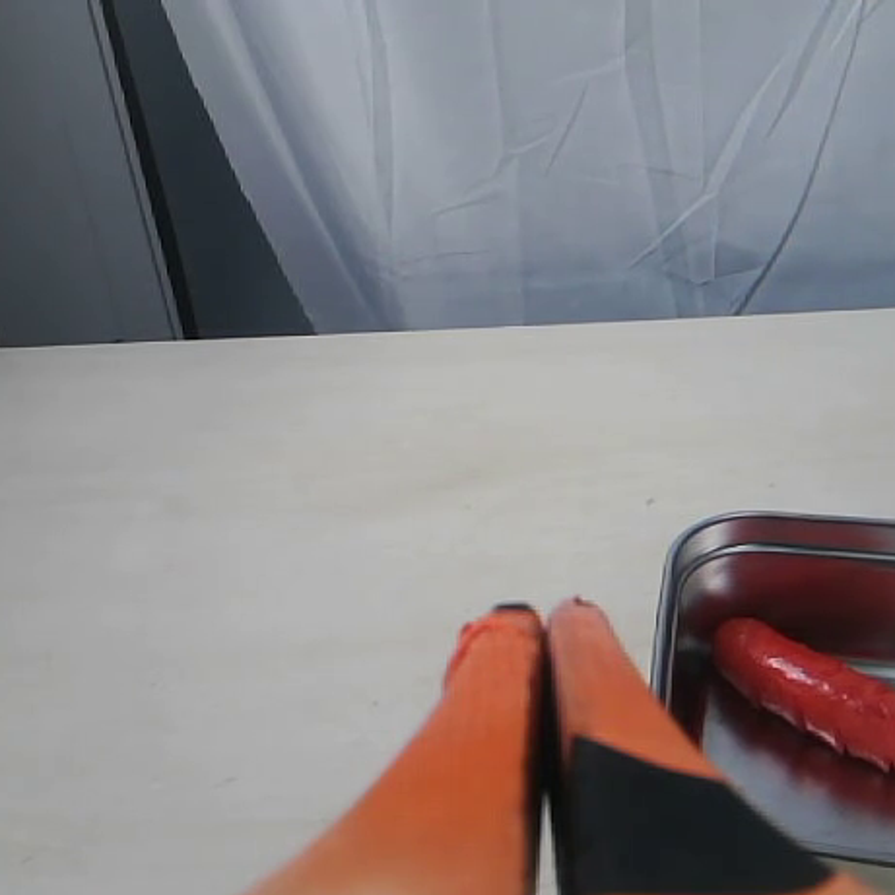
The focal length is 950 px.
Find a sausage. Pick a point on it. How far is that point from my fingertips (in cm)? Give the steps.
Where the fingertips would meet: pixel (546, 677), depth ≈ 12.0 cm
Sausage: pixel (874, 723), depth ≈ 33.6 cm
Ahead = object depth - fingertip depth = 33.6 - 12.0 = 21.6 cm
Right of the fingertips ≈ 11.8 cm
Down from the fingertips ≈ 7.3 cm
Distance = √(ahead² + right² + down²) = √(21.6² + 11.8² + 7.3²) = 25.7 cm
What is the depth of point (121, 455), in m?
0.56
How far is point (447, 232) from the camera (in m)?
0.75
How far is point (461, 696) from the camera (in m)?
0.09
